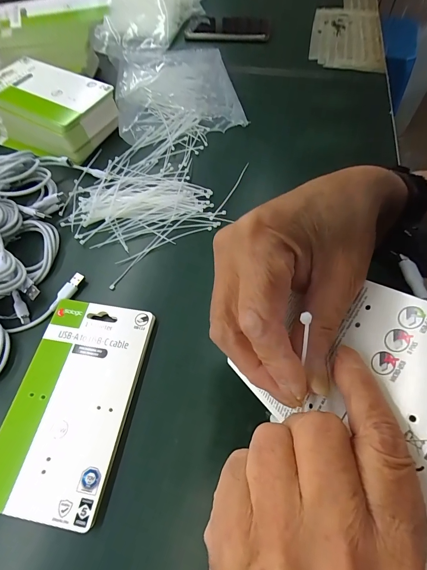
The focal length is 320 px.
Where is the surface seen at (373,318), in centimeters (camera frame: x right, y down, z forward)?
(8.6, 1.8, 17.0)

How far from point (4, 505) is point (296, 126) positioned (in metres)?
0.567

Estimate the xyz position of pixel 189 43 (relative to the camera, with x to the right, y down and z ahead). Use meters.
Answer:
(-0.046, -0.460, 0.608)

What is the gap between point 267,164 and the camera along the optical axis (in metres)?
0.518

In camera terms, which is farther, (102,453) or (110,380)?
(110,380)

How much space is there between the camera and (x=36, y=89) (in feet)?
1.427

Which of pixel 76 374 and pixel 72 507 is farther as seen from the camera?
pixel 76 374

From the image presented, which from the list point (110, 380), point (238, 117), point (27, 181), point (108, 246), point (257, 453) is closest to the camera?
point (257, 453)

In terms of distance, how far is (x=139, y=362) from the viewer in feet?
0.978

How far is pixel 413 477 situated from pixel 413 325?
65 millimetres

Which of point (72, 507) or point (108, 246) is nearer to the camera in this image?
point (72, 507)

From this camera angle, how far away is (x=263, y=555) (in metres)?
0.119

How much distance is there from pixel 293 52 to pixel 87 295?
1.975ft

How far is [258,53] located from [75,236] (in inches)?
19.57

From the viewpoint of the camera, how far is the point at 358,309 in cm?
17.9

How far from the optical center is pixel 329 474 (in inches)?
4.92

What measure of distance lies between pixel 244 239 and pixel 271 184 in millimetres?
429

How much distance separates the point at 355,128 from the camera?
0.497m

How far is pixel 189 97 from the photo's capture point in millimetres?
502

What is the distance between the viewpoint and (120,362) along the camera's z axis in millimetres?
296

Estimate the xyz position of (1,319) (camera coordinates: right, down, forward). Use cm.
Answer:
(-21.2, 3.4, 31.9)

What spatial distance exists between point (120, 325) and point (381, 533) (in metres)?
0.256

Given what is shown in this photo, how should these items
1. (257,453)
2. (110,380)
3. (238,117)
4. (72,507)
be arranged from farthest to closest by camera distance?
1. (238,117)
2. (110,380)
3. (72,507)
4. (257,453)
